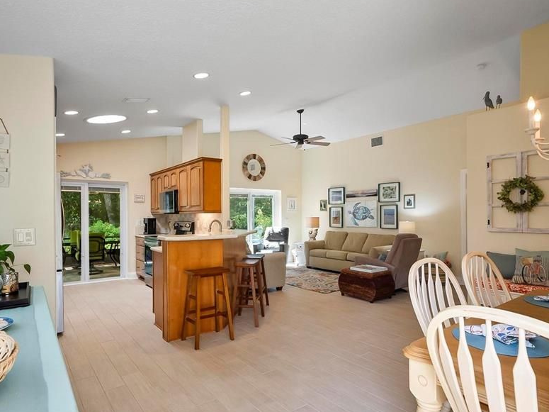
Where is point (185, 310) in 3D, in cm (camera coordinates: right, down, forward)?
(-90, 105, 363)

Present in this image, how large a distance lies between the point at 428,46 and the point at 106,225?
20.1 feet

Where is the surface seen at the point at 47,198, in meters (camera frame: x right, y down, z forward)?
(-1.59, -0.05, 2.54)

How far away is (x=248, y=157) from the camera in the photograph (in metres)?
9.03

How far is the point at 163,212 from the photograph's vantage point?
21.9 feet

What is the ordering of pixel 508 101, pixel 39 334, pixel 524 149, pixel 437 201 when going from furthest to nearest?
pixel 437 201, pixel 508 101, pixel 524 149, pixel 39 334

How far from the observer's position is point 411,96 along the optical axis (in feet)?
20.2

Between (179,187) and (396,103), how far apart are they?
13.3 ft

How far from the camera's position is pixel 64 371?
1029 mm

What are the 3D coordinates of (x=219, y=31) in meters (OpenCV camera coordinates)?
(-0.40, -1.26, 2.69)

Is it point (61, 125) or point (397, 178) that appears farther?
point (397, 178)

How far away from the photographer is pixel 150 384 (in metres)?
2.68

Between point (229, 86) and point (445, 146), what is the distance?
15.1ft

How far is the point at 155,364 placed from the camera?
3060mm

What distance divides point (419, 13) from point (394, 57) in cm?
96

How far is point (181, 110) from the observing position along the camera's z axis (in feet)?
16.1

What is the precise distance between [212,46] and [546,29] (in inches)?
127

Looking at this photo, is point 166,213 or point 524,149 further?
point 166,213

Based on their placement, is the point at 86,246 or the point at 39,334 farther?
the point at 86,246

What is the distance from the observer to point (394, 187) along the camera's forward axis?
25.3 ft

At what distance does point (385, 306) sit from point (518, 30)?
3520 mm

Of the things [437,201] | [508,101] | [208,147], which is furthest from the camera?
[208,147]

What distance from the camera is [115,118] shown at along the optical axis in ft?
15.8
